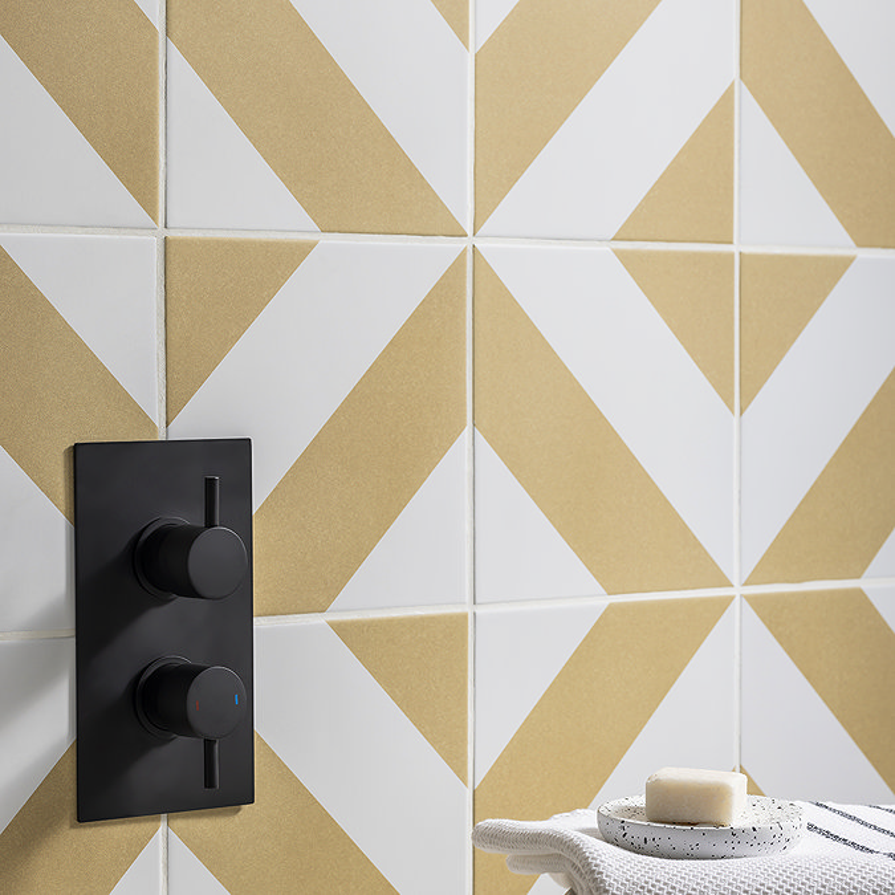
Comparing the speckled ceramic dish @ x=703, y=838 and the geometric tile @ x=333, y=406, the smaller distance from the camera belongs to the speckled ceramic dish.
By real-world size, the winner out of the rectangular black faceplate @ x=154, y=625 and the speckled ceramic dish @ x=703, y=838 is the rectangular black faceplate.
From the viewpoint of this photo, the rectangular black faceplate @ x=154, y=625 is 1011mm away.
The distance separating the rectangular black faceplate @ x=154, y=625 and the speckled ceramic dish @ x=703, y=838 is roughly 326mm.
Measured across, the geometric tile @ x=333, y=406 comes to 220mm.
